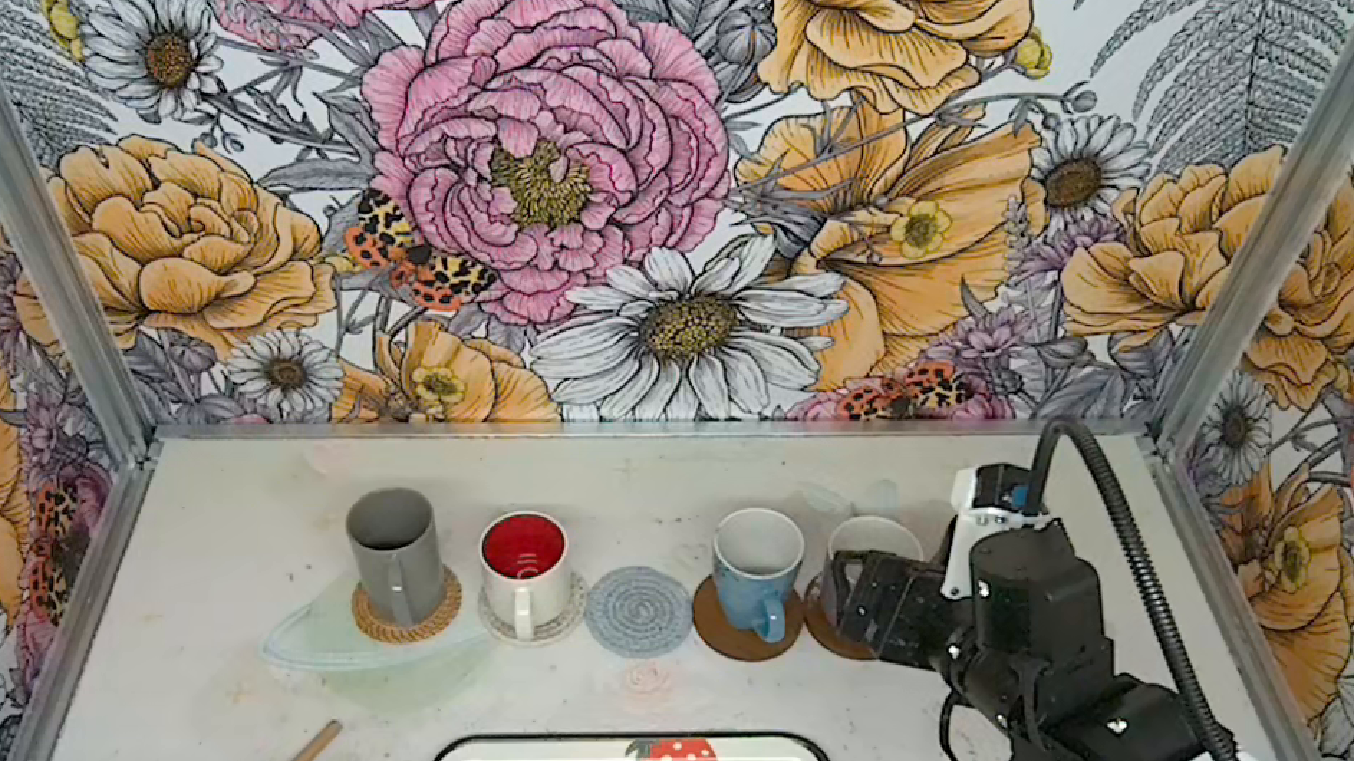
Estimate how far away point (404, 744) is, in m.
0.993
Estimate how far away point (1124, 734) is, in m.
0.573
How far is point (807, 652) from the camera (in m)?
1.060
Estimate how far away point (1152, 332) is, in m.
1.199
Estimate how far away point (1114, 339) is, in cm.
120.8
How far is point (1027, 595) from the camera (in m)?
0.598
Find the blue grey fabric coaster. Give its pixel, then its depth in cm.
(636, 610), 107.9 cm
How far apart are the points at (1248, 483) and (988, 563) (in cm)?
71.4
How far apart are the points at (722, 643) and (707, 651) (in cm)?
1.8
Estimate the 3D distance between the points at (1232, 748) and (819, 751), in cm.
44.2
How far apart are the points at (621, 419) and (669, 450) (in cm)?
7.4
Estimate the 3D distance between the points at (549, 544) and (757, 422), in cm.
37.7
